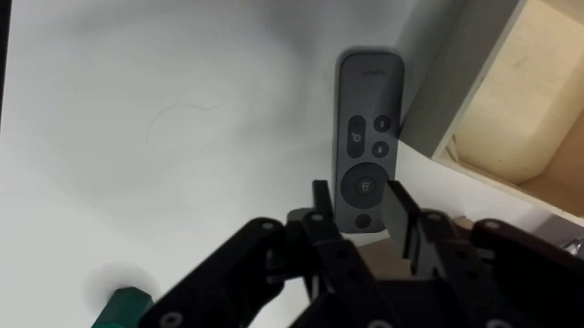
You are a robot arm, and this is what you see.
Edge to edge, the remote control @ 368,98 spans 0.049 meters.
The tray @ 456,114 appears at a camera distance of 0.192 meters.
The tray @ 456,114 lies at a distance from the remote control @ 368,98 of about 0.065 meters.
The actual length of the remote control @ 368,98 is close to 0.143 meters.
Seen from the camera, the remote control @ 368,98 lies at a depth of 0.240 meters.
